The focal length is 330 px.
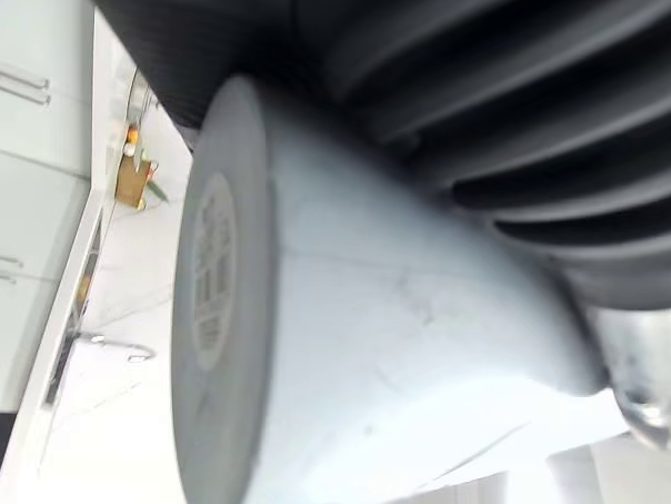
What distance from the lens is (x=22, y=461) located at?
0.858 metres

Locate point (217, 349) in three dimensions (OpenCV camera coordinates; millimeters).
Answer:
(-24, 20, 69)

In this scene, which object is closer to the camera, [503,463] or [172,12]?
[172,12]

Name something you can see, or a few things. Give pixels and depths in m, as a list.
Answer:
- cup [370,356]: 0.061 m

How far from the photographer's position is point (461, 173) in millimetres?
61

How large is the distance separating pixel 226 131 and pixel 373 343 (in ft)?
0.167

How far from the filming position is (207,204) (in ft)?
0.257

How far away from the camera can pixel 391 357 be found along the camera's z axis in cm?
6.2

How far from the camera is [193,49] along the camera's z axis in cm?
6.3

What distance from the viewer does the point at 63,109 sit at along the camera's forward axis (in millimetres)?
1077

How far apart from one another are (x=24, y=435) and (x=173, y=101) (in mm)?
1222

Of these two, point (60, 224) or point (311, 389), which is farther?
point (60, 224)

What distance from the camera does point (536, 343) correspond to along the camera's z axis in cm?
7.3

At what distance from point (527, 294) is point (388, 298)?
0.034 m

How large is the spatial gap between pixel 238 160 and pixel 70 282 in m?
1.194

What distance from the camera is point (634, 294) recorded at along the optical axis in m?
0.063

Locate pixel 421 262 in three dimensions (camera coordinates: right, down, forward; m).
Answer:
(0.017, 0.002, 0.065)

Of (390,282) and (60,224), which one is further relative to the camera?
(60,224)
